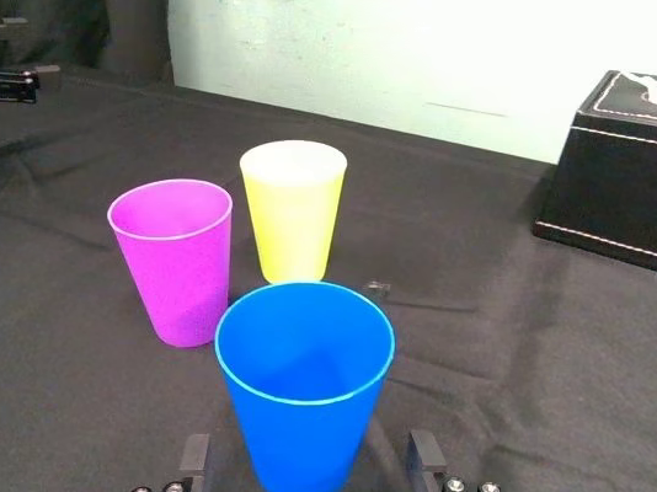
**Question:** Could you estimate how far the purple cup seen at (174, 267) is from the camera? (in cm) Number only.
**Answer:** 23.7

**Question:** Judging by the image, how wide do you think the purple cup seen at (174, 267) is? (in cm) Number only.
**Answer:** 5.4

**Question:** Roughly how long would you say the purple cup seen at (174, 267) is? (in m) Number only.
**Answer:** 0.094

